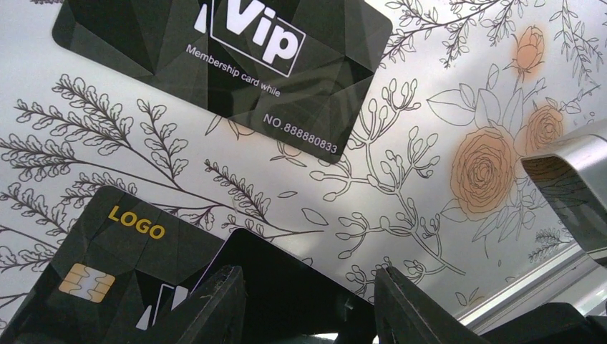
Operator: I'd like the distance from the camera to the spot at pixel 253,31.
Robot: about 9.1 cm
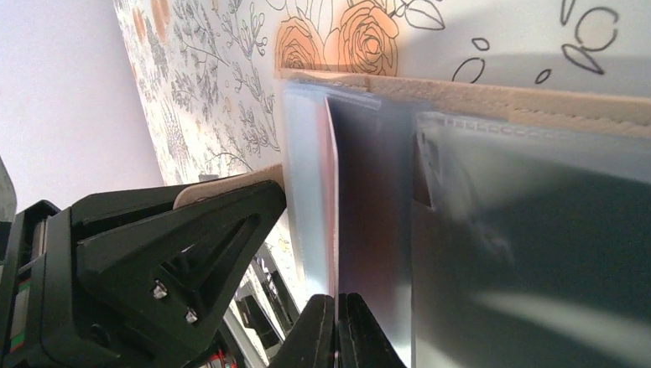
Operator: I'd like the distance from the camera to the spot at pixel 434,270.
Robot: about 8.3 cm
